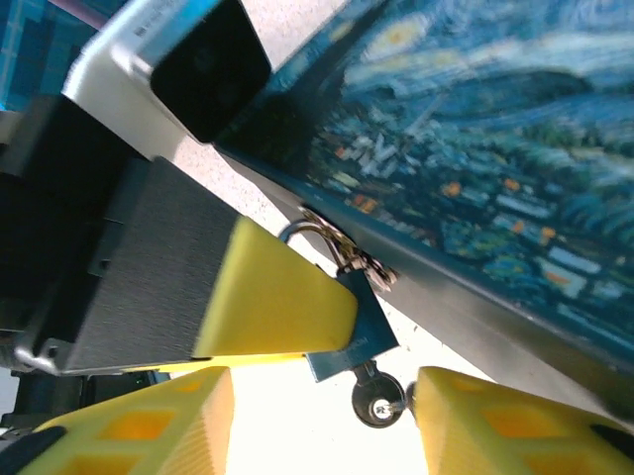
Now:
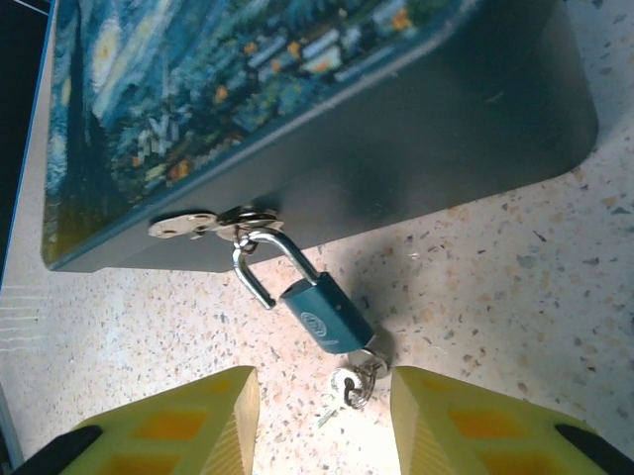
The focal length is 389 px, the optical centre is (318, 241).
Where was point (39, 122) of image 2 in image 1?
hidden
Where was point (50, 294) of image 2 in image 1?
hidden
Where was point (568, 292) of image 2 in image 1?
out of view
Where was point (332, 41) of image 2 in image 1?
moved
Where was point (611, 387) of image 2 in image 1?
out of view
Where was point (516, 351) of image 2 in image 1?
out of view
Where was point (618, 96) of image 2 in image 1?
out of view
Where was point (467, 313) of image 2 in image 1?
out of view
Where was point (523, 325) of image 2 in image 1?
out of view
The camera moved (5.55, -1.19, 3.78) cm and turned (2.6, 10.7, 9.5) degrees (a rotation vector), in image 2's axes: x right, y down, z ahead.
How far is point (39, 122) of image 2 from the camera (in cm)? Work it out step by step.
In image 1: hidden, so can't triangulate
Depth: about 50.7 cm
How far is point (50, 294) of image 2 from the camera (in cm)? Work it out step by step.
In image 1: hidden, so can't triangulate
Depth: about 39.2 cm
